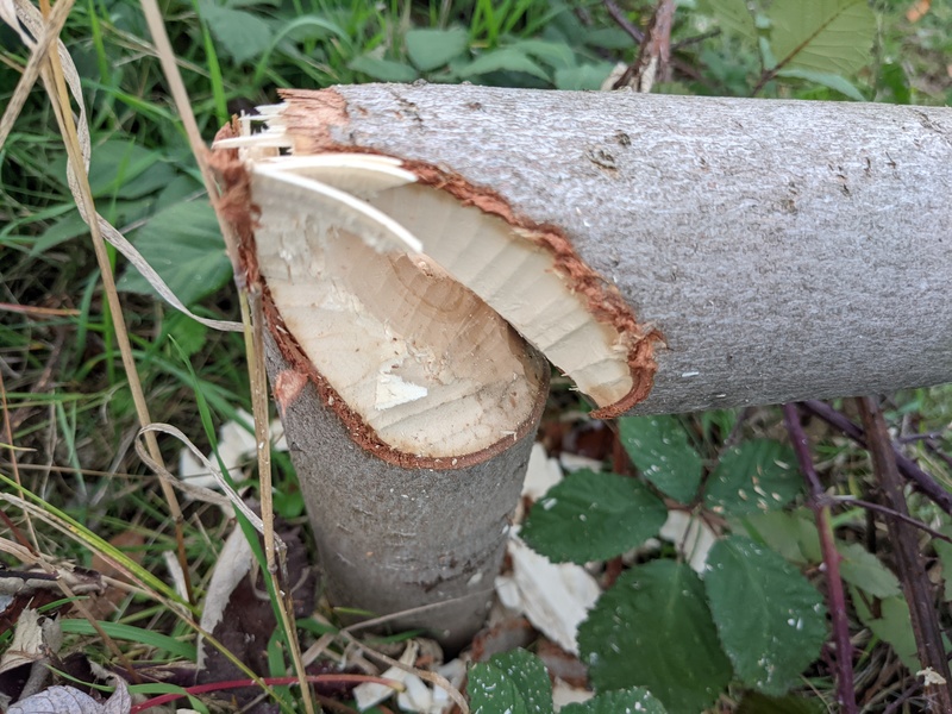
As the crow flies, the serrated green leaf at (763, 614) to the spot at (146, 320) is 16.0 in.
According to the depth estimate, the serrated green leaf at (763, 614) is 15.8 in from the camera.
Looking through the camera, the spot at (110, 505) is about 19.9 in away.
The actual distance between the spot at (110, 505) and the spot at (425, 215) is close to 13.4 in.
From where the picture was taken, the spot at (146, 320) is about 21.9 in away.
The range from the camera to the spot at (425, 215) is 10.3 in.
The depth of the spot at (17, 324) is 20.8 in.
